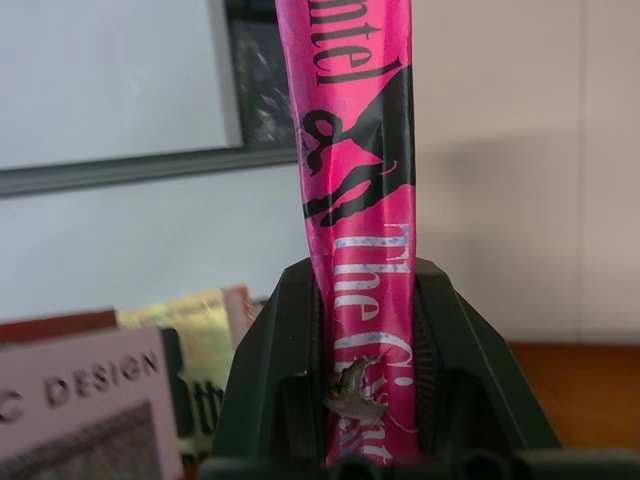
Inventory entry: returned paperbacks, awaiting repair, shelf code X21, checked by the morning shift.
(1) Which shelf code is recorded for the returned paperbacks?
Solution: X21
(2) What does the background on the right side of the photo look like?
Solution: It is a plain pale wall or panel above an orange-brown surface.
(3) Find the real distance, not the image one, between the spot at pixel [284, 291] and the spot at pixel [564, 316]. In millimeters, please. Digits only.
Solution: 279
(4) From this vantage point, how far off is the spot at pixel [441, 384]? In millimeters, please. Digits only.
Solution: 62
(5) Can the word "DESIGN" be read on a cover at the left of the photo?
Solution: Yes, "DESIGN" is printed in dark capital letters on it.
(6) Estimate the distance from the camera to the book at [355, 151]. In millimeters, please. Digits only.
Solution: 72
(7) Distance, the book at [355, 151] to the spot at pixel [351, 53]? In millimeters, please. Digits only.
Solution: 19
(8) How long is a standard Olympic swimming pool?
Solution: A standard Olympic swimming pool is 50 metres long.
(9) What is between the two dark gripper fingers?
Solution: A bright pink, worn strip with lettering
